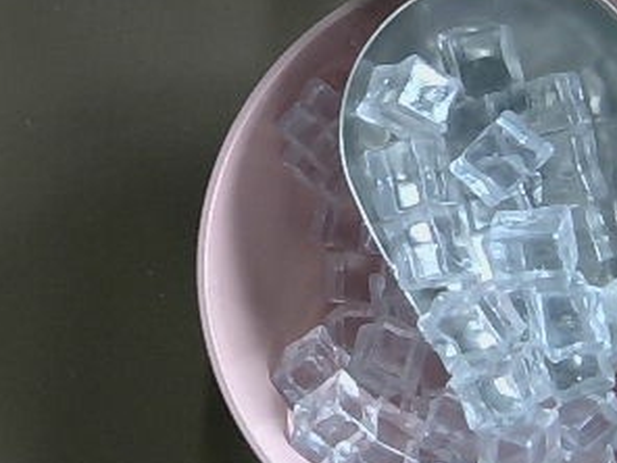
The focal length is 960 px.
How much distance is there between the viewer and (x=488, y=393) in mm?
311

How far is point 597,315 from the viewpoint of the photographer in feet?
0.99

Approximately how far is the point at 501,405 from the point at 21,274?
0.20 m

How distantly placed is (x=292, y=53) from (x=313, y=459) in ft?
0.45

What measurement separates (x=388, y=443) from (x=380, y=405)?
0.01 meters

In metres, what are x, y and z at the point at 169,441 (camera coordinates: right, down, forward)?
(-0.057, 0.086, 0.395)

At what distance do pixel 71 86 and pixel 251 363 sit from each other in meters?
0.15

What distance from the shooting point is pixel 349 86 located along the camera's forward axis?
0.29 m

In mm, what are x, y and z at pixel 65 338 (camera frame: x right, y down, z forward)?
(-101, 45, 398)

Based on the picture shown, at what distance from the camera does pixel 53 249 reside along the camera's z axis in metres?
0.40

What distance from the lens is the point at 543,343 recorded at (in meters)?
0.31

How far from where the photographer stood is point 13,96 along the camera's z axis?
405mm

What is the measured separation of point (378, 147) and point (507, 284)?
5.9 centimetres

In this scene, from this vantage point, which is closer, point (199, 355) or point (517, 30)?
point (517, 30)

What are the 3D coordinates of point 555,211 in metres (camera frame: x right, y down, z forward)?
(0.076, -0.006, 0.302)

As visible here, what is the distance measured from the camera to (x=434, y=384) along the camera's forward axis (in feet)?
1.11

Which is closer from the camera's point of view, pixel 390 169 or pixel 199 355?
pixel 390 169

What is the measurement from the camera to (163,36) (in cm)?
40.6

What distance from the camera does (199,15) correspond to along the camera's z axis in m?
0.41
